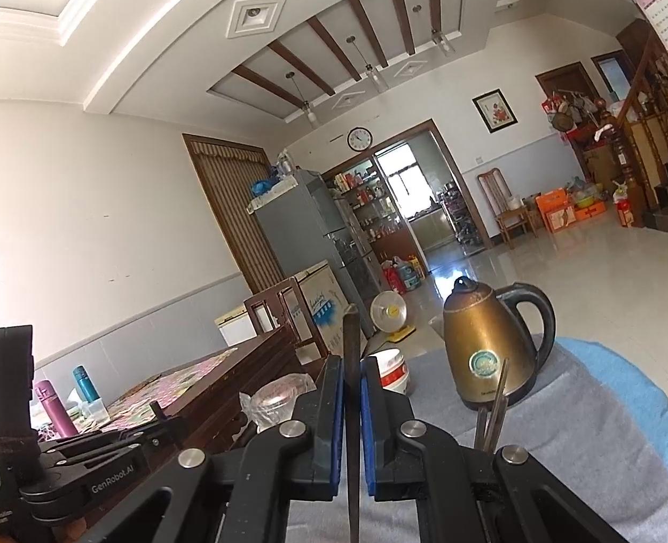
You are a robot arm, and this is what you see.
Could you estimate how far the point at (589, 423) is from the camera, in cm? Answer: About 32.2 centimetres from the camera.
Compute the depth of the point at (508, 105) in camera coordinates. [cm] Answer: About 380.8 centimetres.
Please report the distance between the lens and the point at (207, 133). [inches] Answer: Estimated at 122.8 inches.
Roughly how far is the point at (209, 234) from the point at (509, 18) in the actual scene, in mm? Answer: About 4984 millimetres.
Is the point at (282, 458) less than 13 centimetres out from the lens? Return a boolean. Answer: true
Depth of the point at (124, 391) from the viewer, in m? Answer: The depth is 1.406 metres.
